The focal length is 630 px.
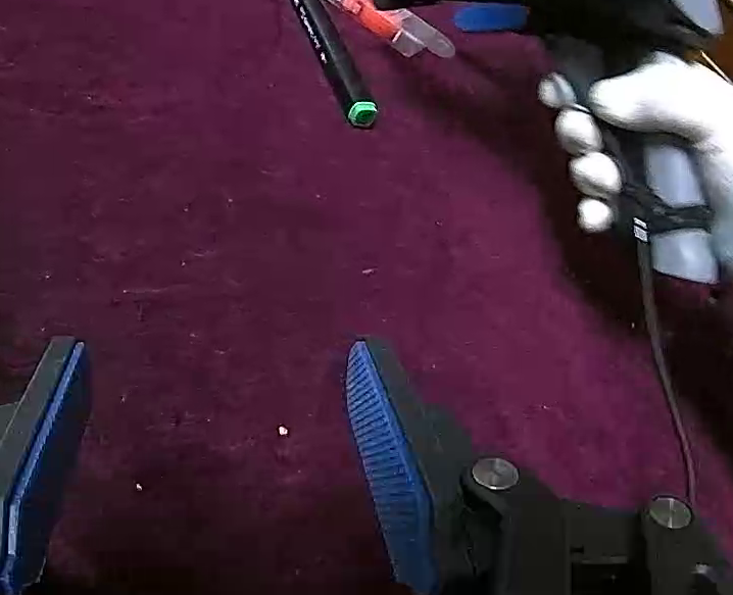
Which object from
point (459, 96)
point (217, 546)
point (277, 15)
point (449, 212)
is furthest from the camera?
point (459, 96)

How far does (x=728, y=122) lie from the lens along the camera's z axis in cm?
21.0

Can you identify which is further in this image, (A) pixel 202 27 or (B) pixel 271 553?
(A) pixel 202 27

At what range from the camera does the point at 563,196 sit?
0.350 metres

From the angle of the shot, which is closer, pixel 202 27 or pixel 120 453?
pixel 120 453

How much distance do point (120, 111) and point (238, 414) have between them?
13.8 centimetres

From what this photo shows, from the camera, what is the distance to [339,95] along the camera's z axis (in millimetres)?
304

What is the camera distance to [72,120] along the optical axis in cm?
22.2

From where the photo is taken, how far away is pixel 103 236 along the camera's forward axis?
20.2cm

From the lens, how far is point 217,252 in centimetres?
22.1

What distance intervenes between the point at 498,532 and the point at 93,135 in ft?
0.704

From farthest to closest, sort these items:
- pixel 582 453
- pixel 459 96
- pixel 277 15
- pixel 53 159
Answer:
pixel 459 96, pixel 277 15, pixel 582 453, pixel 53 159

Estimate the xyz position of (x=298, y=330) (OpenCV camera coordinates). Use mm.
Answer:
(-24, 11, 220)

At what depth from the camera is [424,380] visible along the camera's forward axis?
0.767ft

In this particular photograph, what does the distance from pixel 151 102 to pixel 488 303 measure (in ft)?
0.559

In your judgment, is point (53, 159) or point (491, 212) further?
point (491, 212)

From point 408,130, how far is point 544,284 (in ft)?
0.344

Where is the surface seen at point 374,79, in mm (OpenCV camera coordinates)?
(7, -119, 331)

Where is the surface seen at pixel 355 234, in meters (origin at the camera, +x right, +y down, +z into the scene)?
(-0.004, -0.026, 0.258)

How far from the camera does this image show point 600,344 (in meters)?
0.293

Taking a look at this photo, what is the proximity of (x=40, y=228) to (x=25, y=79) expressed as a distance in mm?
81

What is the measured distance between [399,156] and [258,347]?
136mm

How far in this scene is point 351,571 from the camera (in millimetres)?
181
